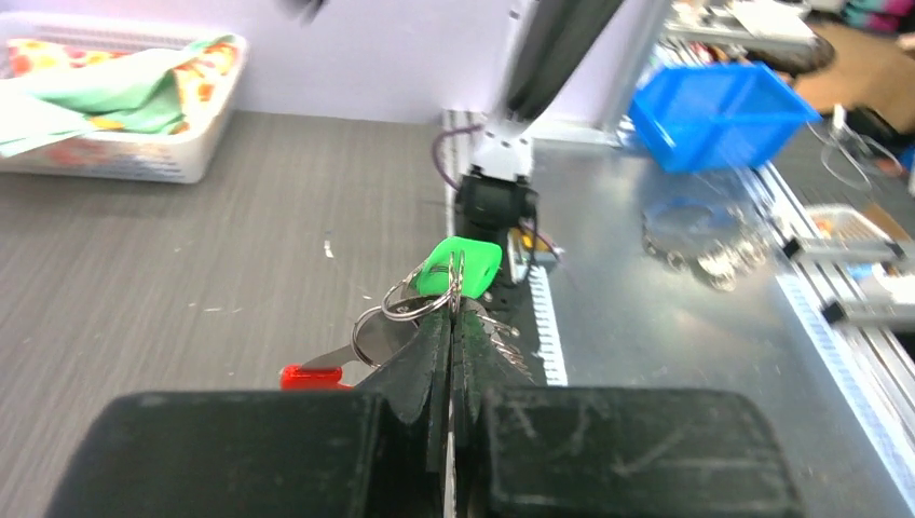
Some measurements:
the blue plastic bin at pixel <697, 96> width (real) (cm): 17.9
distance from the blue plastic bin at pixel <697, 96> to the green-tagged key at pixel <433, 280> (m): 0.863
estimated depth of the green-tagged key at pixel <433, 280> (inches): 5.5
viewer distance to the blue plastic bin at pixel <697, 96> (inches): 32.4
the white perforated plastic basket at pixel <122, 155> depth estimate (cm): 56.6
